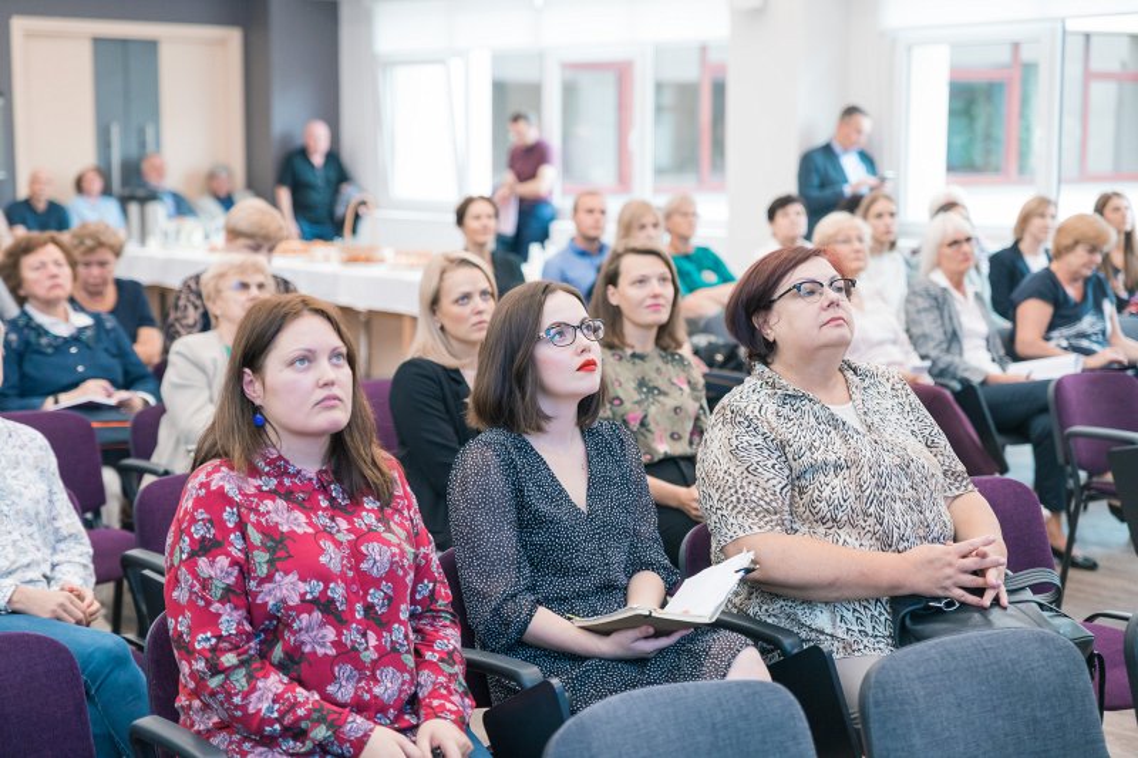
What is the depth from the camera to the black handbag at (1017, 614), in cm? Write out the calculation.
Edge pixels: (893, 617), (1093, 634)
Real size parallel to the image plane ≈ 38.1 cm
Size in pixels = √((1093 − 893)² + (634 − 617)²) = 201 px
Focal length ≈ 1420 px
Distance = focal length × real size / size in pixels = 1420 × 38.1 / 201 = 269.2 cm
